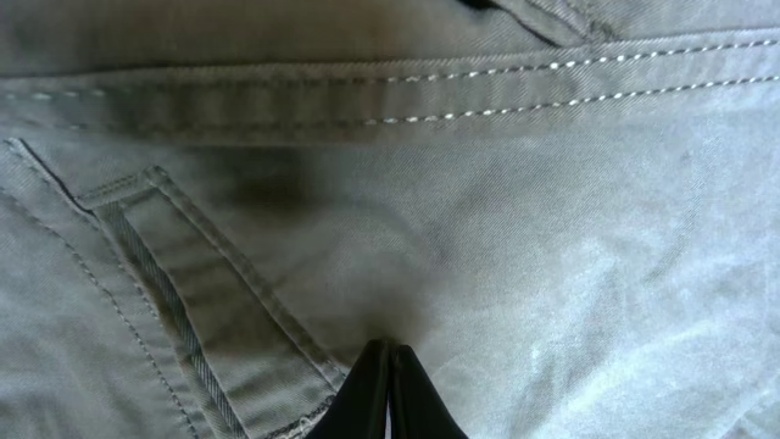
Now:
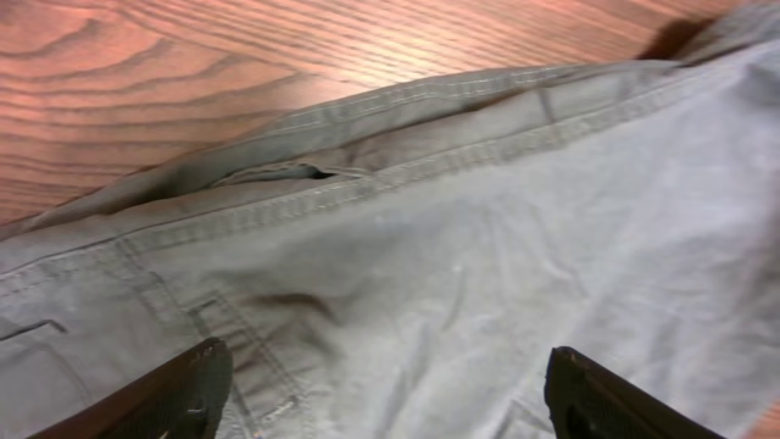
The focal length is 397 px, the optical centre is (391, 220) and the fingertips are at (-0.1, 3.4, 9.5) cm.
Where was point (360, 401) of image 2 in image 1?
[460, 405]
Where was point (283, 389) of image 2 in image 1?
[314, 386]
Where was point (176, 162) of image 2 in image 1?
out of view
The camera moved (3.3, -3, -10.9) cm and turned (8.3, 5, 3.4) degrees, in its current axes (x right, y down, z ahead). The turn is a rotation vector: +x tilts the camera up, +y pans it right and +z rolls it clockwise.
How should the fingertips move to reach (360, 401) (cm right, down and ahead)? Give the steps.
Same point in image 1: (460, 405)
Lens distortion: small
Without the rotation = (460, 405) rotated by (-8.3, -5, -3.4) degrees = (442, 474)
Disparity in x = 442 - 360 = 82 px
Pixels from centre = 442 - 391 = 51 px
Depth = (focal length · move right - pixels from centre · move ahead) / disparity = (397 · 3.3 - 51 · (-10.9)) / 82 = (1310.1 - (-555.9)) / 82 = 1866 / 82 = 22.8 cm
Right of the camera = (x - centre x) · depth / focal length = (360 - 391) · 22.8 / 397 = -1.8 cm
Down from the camera = (y - centre y) · depth / focal length = (401 - 220) · 22.8 / 397 = 10.4 cm
Offset = (right, down, depth) - fingertips = (-1.8, 10.4, 22.8) - (-0.1, 3.4, 9.5) = (-1.7, 7.0, 13.3) cm
Would the fingertips close on that exact spot? no
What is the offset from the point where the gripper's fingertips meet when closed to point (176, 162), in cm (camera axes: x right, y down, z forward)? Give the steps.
Same point in image 1: out of view, so can't triangulate
Depth by eye ≈ 20.1 cm
Right of the camera = (x - centre x) · depth / focal length = (176 - 391) · 20.1 / 397 = -10.9 cm
Down from the camera = (y - centre y) · depth / focal length = (162 - 220) · 20.1 / 397 = -2.9 cm
Offset = (right, down, depth) - fingertips = (-10.9, -2.9, 20.1) - (-0.1, 3.4, 9.5) = (-10.8, -6.3, 10.6) cm
Would the fingertips close on that exact spot? no
